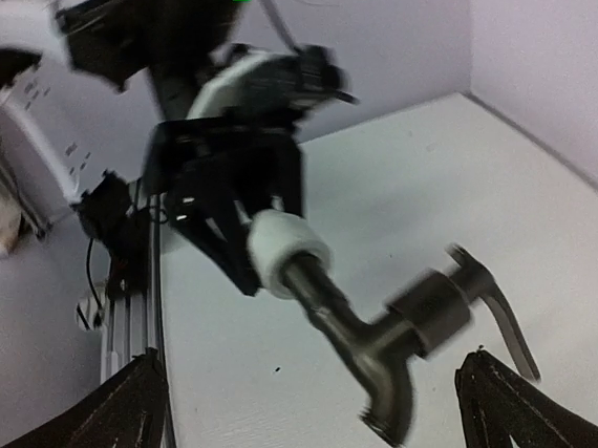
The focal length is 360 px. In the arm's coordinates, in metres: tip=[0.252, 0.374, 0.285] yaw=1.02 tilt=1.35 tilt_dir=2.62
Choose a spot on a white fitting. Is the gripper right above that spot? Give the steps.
White fitting: at (280, 235)
Going straight down, the gripper lands: below the image
Error right in the image ≈ -0.022 m
Error up in the image ≈ 0.087 m
Image right, in the arm's axes = (cos(yaw), sin(yaw)) = (cos(1.02), sin(1.02)) = (0.523, 0.852)
Image up, in the arm's axes = (-sin(yaw), cos(yaw)) = (-0.852, 0.523)
Move = error right · image right + error up · image up = -0.022 · (0.523, 0.852) + 0.087 · (-0.852, 0.523) = (-0.086, 0.027) m
Goal = tip + move = (0.252, 0.374) + (-0.086, 0.027) = (0.166, 0.401) m
Length of the move = √((-0.086)² + 0.027²) = 0.090 m
Lined up (within 0.02 m)? 0.090 ≥ 0.02, so no
